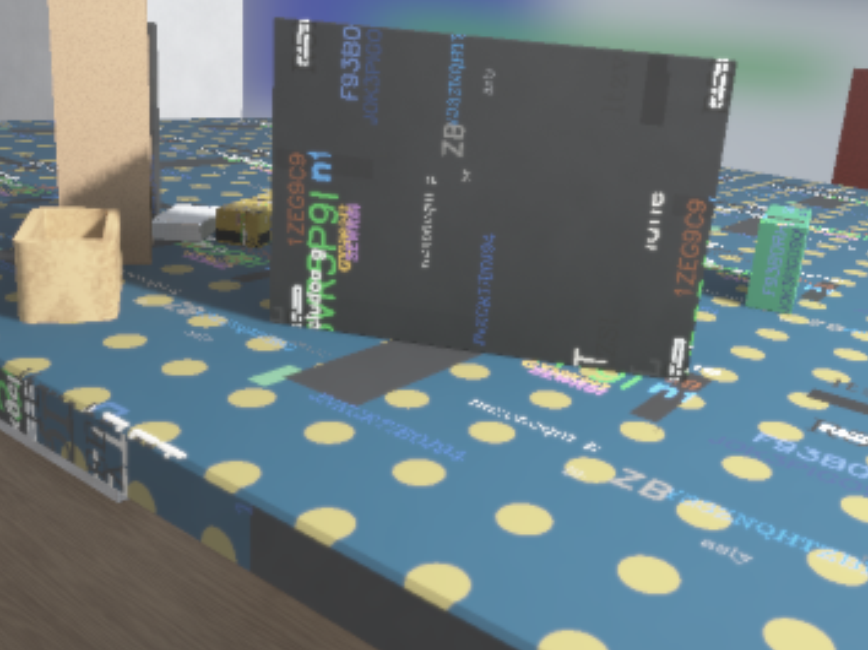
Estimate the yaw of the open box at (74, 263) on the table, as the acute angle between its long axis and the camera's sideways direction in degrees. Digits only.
73

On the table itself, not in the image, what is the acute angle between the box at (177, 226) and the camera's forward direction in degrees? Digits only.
0

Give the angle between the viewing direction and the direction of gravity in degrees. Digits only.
71

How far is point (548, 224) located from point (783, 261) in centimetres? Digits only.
20.9

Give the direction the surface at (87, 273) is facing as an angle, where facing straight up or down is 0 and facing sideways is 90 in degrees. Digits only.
90

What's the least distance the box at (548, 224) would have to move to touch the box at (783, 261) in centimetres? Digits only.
7.8

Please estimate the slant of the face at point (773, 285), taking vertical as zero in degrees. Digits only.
0

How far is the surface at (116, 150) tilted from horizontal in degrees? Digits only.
90

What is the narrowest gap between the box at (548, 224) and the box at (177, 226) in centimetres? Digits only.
12.2

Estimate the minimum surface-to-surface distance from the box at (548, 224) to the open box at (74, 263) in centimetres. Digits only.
7.5

